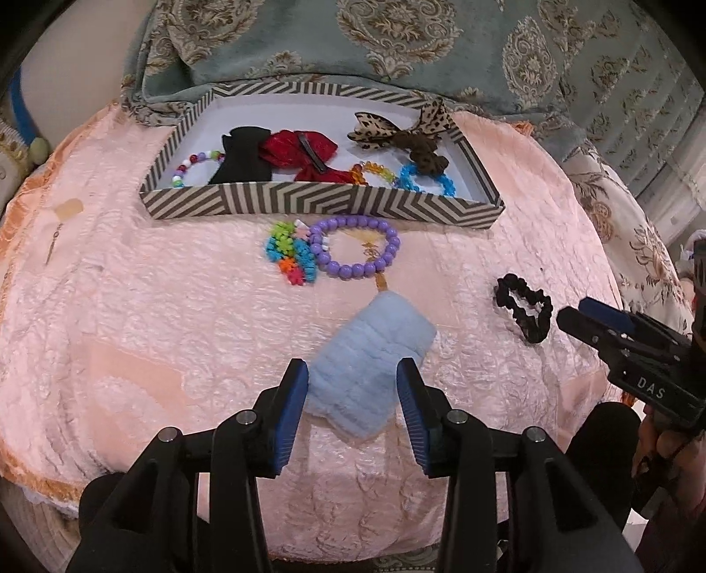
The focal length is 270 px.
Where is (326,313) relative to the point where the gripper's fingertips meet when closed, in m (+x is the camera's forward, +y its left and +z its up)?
(0.047, 0.017, 0.023)

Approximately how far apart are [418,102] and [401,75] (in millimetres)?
85

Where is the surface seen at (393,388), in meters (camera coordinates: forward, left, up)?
(0.128, -0.020, -0.046)

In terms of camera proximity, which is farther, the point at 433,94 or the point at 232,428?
the point at 433,94

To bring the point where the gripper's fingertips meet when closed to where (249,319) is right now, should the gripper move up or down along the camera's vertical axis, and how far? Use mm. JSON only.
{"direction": "up", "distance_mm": 20}

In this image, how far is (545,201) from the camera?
1.044 feet

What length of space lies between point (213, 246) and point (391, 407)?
0.167m

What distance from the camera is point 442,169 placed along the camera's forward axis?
248 mm

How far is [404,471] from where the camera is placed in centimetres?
13.5

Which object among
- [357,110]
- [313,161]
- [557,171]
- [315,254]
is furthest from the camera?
[557,171]

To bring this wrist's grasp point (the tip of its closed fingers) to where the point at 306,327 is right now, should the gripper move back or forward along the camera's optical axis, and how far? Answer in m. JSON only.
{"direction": "forward", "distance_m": 0.039}

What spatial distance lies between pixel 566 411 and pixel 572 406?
0.011m

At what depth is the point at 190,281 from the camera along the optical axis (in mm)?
167

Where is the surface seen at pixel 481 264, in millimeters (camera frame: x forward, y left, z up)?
(224, -115, 28)

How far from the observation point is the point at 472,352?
177 mm

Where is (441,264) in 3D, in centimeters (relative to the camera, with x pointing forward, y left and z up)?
(21.5, -7.2, 2.6)

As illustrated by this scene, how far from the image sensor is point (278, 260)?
0.615 ft

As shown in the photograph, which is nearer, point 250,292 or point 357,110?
point 250,292

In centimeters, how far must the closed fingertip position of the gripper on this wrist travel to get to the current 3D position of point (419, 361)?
3.8

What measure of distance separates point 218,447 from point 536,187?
481mm

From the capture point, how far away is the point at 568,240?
0.281m

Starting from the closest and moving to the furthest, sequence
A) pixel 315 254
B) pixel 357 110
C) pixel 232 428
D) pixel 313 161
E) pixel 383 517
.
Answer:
pixel 232 428 → pixel 383 517 → pixel 315 254 → pixel 313 161 → pixel 357 110

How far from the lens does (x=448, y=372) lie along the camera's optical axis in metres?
0.167

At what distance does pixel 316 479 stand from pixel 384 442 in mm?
46

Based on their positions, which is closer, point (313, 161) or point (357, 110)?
point (313, 161)

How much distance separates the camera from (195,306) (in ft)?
0.526

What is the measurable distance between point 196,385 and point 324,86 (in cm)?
37.2
